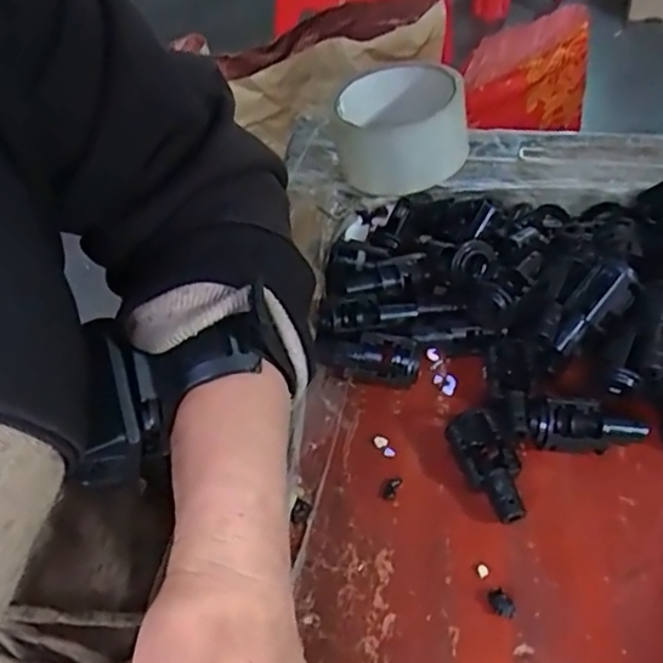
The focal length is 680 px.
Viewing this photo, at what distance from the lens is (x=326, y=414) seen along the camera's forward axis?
358 millimetres

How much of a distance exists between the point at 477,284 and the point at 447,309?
22mm

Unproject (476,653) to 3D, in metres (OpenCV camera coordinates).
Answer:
(0.059, 0.131, 0.277)

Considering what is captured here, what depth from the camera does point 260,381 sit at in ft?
0.83

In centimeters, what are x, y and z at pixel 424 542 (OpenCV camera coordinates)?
(4.2, 9.5, 30.8)

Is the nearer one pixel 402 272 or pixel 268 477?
pixel 268 477

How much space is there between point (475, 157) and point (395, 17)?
38.7 cm

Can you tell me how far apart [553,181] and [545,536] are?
0.24 metres

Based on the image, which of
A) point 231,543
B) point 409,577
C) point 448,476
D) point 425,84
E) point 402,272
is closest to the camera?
point 231,543

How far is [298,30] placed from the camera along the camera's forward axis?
0.79 metres

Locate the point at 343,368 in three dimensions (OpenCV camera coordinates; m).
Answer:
(0.006, 0.020, 0.371)

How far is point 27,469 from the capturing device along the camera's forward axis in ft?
0.61

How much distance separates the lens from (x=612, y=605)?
0.954ft

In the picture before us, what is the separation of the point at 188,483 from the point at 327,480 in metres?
0.12

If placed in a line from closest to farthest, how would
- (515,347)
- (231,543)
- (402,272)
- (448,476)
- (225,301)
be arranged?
(231,543), (225,301), (448,476), (515,347), (402,272)

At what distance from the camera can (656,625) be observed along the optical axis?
0.28 m

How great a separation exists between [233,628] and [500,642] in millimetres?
140

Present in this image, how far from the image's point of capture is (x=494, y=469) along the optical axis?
0.32 meters

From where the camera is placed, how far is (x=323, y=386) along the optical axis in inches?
14.43

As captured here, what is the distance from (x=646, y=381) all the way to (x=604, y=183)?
0.16 m

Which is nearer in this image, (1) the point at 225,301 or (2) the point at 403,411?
(1) the point at 225,301

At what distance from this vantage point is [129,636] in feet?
0.93

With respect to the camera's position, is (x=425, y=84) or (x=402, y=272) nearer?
(x=402, y=272)
